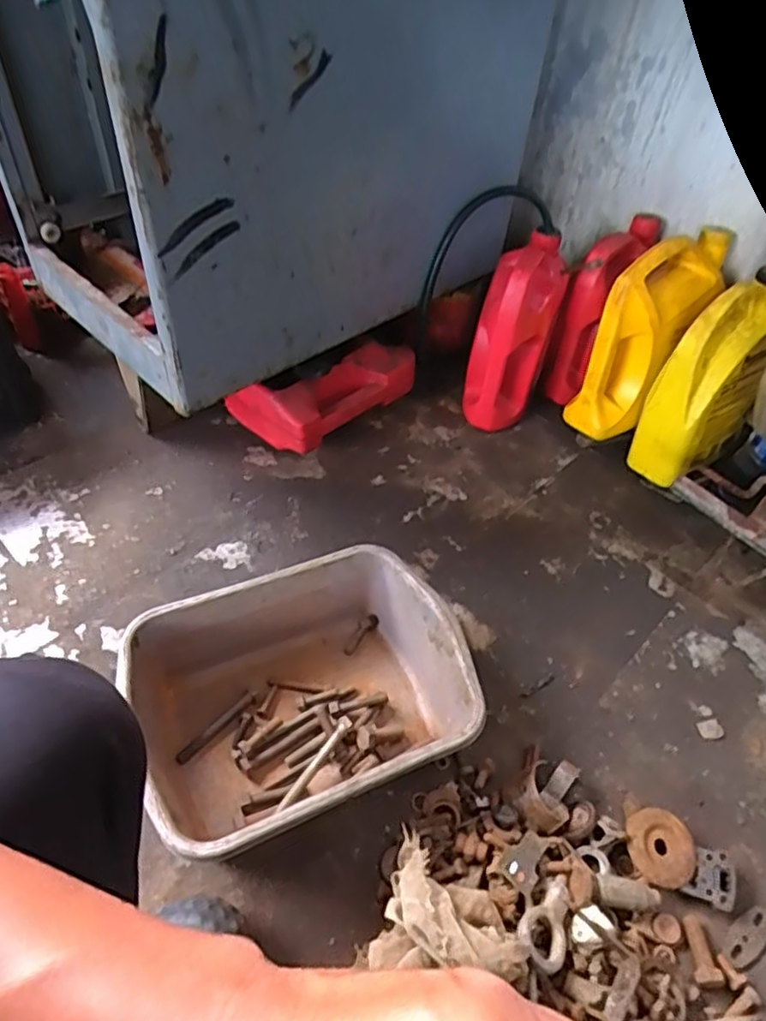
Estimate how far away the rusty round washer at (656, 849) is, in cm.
65.9
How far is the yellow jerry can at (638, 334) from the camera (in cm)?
93.1
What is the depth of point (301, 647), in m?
0.65
